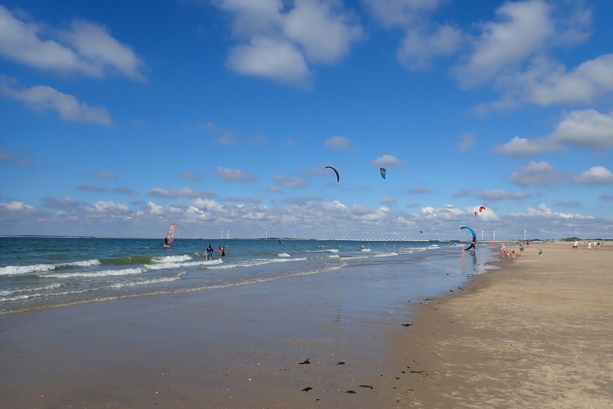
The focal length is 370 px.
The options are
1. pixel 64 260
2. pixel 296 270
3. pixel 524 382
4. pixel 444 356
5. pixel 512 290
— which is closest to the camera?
pixel 524 382

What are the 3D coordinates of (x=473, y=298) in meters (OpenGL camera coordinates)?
(5.99, -3.38, -13.16)

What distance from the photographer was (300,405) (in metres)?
4.79

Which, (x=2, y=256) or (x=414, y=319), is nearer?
(x=414, y=319)

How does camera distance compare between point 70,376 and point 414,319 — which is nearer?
point 70,376

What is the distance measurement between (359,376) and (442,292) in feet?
34.4

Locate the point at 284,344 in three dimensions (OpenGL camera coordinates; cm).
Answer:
(-45, -290, -760)

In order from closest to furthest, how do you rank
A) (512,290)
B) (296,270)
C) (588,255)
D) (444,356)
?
1. (444,356)
2. (512,290)
3. (296,270)
4. (588,255)

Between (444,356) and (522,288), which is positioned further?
(522,288)

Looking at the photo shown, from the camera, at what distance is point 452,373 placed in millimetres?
5801

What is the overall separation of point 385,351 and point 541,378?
2547mm

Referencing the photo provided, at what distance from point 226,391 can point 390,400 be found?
90.1 inches

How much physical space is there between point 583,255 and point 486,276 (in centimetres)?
3157

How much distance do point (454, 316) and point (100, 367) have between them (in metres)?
8.58

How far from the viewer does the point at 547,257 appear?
40875 mm

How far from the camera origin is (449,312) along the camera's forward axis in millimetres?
10812

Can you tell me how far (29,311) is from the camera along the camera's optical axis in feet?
35.3

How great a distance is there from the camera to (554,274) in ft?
70.8

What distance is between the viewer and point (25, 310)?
10867 mm

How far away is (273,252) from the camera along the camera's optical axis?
57.6 metres

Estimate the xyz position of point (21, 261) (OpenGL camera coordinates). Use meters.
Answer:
(-23.88, -4.77, -30.70)

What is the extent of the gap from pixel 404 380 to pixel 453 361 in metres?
1.34

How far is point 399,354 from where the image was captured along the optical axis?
22.6ft
